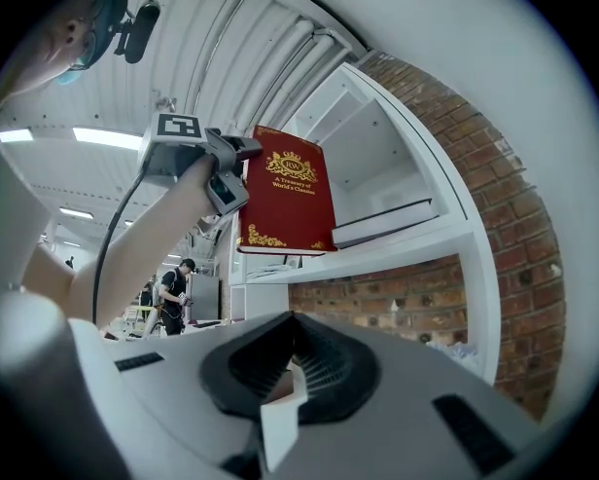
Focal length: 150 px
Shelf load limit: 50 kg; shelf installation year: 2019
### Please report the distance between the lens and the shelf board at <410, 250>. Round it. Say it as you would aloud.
Seventeen centimetres.

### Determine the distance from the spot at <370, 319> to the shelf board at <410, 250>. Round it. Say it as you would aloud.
Forty-one centimetres.

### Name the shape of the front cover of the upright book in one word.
Rectangular

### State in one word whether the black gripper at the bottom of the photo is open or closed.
Open

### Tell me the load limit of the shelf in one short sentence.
The shelf's load limit is 50 kg.

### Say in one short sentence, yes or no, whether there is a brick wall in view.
Yes, there is a brick wall in view.

